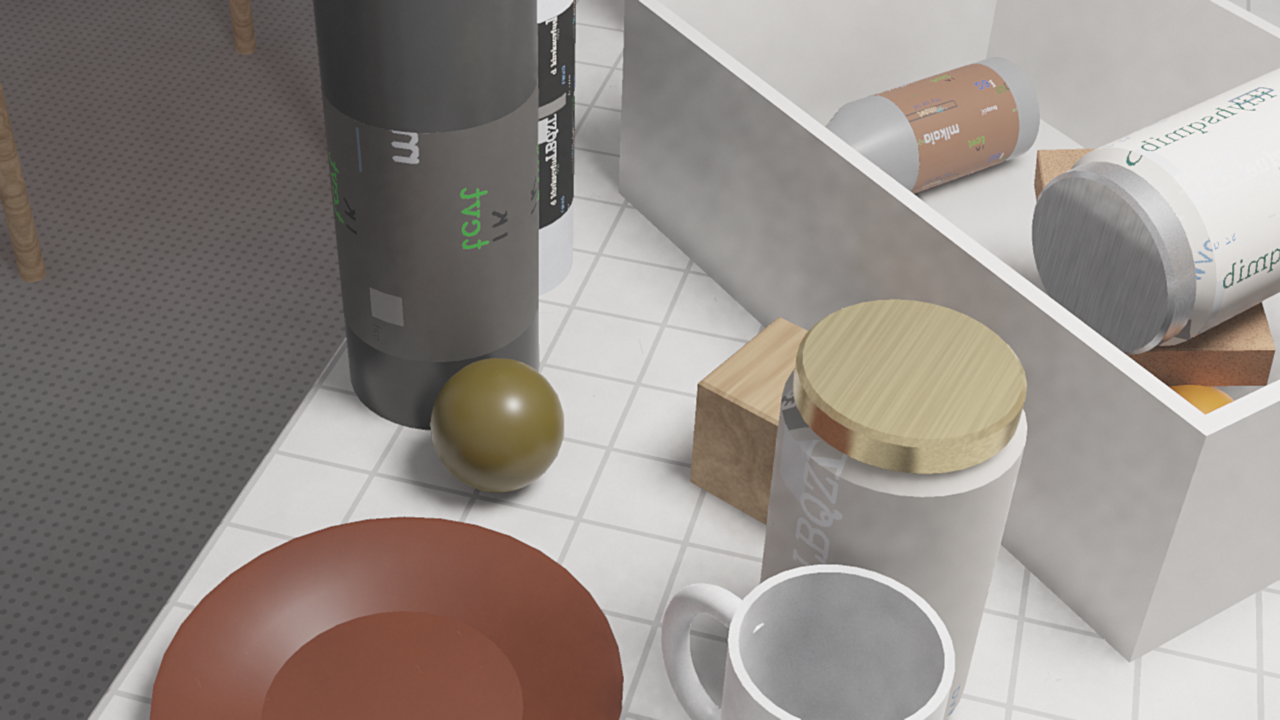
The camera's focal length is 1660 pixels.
viewer distance to the mug near (815, 649) (meters) = 0.566
far object the ball near (497, 425) vs point (179, 343) = point (179, 343)
estimated 3D distance, the jar near (1169, 222) to the mug near (815, 649) (meters) = 0.211
the jar near (1169, 222) depth estimate (meters) = 0.619
nearer the camera, point (21, 577) or point (678, 163) = point (678, 163)
